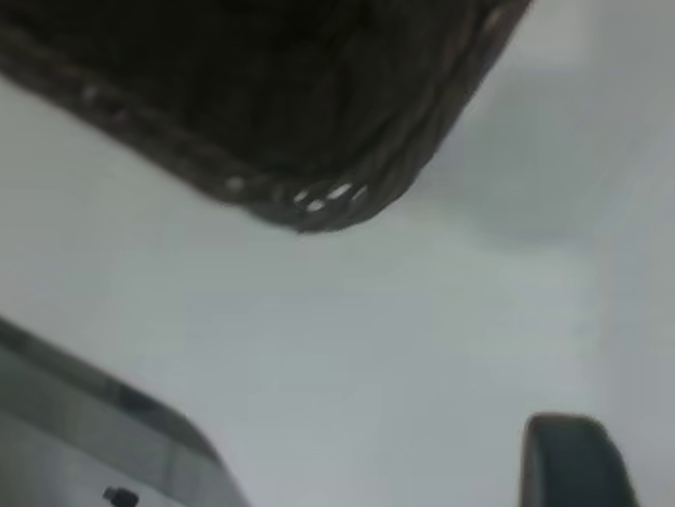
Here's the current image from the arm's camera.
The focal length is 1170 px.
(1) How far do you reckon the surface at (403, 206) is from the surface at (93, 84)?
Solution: 140 mm
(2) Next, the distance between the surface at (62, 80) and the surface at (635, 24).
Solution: 195 mm
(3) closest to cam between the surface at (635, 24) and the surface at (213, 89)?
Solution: the surface at (213, 89)
